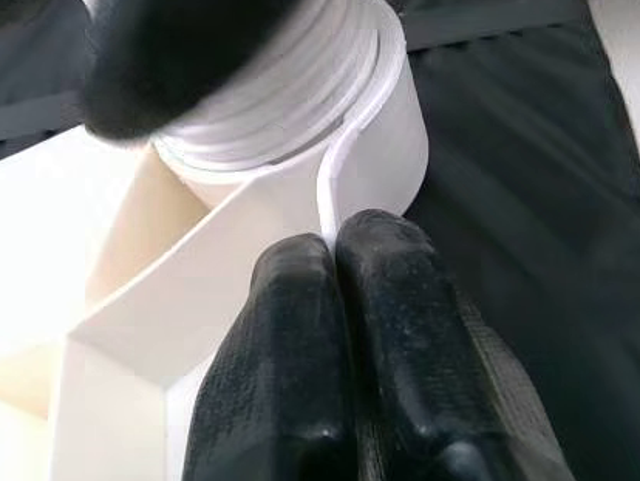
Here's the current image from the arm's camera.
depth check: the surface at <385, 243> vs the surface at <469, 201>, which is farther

the surface at <469, 201>

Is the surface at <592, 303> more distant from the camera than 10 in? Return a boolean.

false

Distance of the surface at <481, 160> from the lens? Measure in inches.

7.6 in

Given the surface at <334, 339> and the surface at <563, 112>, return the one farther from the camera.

the surface at <563, 112>

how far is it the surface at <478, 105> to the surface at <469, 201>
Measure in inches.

1.5 in

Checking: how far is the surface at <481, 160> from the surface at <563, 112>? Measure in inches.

1.1 in

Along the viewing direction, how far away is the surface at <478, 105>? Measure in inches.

8.0 in

